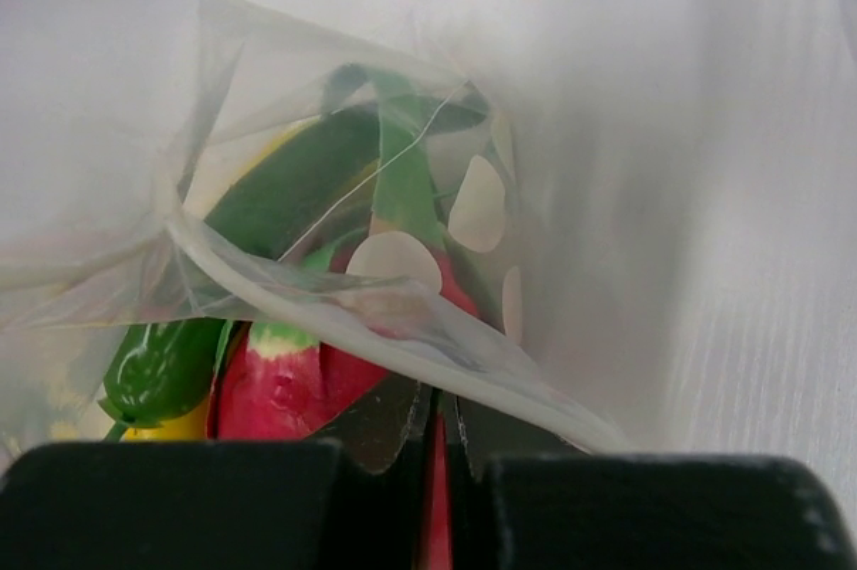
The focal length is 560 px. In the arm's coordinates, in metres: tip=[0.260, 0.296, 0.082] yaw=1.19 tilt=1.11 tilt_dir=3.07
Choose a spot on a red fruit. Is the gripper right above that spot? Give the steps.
Red fruit: pixel (285, 377)
Going straight down, the gripper lands at: (536, 341)
Gap right in the image ≈ -0.035 m
Gap up in the image ≈ -0.011 m
Image right, in the arm's axes = (cos(yaw), sin(yaw)) = (cos(1.19), sin(1.19)) = (0.372, 0.928)
Image up, in the arm's axes = (-sin(yaw), cos(yaw)) = (-0.928, 0.372)
Move = gap right × image right + gap up × image up = -0.035 × (0.372, 0.928) + (-0.011) × (-0.928, 0.372) = (-0.003, -0.037) m
Goal = tip + move = (0.260, 0.296) + (-0.003, -0.037) = (0.257, 0.259) m
Length of the move = √((-0.003)² + (-0.037)²) = 0.037 m
Lined up (within 0.02 m)? 0.037 ≥ 0.02, so no
